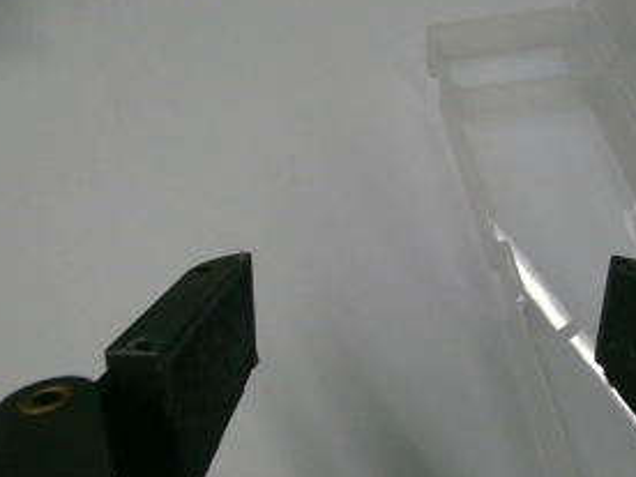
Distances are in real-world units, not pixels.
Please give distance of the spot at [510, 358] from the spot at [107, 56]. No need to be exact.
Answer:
About 245 mm.
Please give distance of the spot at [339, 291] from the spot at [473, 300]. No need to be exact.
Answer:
About 50 mm.
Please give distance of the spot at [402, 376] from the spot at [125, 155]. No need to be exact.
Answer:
About 158 mm.
